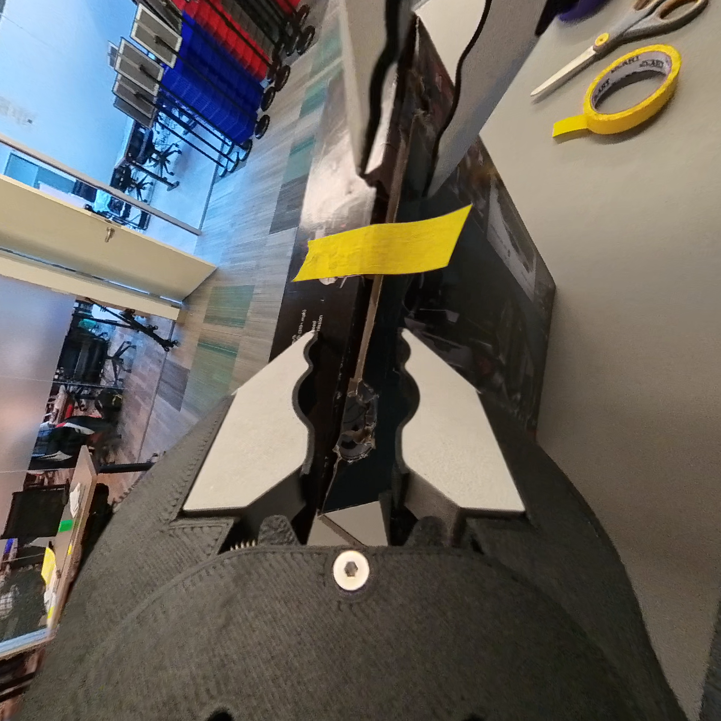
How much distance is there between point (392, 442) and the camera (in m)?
0.170

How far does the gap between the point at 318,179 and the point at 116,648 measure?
0.707 feet

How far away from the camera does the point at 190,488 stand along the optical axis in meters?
0.067

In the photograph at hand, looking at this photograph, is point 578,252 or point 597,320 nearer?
point 597,320

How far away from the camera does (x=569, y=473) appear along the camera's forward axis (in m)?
0.385

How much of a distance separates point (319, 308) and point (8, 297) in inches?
166.48

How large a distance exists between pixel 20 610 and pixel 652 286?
5.593 metres

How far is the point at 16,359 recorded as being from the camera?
2.915 m

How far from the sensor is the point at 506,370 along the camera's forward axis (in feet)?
0.977

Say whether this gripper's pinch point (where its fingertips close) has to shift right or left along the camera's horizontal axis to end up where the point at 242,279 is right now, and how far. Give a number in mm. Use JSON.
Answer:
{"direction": "left", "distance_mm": 1090}

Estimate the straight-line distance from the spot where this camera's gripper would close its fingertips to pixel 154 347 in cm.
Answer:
492.9

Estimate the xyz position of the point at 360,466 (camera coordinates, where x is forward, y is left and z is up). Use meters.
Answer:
(0.152, 0.000, -0.053)

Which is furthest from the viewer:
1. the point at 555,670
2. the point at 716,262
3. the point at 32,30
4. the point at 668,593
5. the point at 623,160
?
the point at 32,30

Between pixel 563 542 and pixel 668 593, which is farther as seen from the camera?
pixel 668 593

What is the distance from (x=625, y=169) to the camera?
407 millimetres

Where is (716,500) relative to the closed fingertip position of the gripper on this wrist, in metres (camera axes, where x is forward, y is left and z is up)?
(0.152, -0.359, -0.155)

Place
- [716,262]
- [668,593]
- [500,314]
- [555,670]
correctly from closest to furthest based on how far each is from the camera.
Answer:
[555,670]
[500,314]
[668,593]
[716,262]

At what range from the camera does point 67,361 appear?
405.5cm

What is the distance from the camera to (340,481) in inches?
5.63

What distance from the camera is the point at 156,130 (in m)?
4.769

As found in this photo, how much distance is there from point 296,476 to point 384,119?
172mm

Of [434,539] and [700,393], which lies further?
[700,393]

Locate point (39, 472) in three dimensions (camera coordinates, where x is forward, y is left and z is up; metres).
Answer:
(3.433, 3.646, -1.272)

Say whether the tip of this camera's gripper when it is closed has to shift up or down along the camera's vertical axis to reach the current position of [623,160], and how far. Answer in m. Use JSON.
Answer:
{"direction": "up", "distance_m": 0.257}

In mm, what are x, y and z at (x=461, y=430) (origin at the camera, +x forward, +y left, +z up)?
(81, -27, -19)

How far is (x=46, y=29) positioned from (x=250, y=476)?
4.942 m

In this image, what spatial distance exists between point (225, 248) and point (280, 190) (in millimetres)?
971
